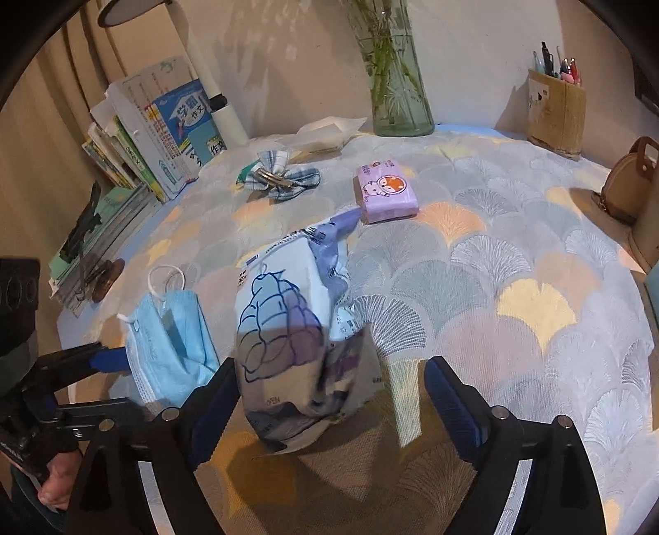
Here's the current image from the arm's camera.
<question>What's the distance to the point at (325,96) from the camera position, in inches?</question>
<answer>approx. 13.9 inches</answer>
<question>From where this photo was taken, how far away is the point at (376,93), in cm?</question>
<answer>approx. 28.1 centimeters</answer>
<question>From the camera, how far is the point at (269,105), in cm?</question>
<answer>approx. 39.2 centimeters</answer>
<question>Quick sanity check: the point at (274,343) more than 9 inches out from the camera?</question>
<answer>no</answer>
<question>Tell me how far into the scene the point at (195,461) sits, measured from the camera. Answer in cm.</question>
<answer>approx. 5.9 centimeters</answer>
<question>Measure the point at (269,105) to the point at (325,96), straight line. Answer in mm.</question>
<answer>approx. 121 millimeters</answer>
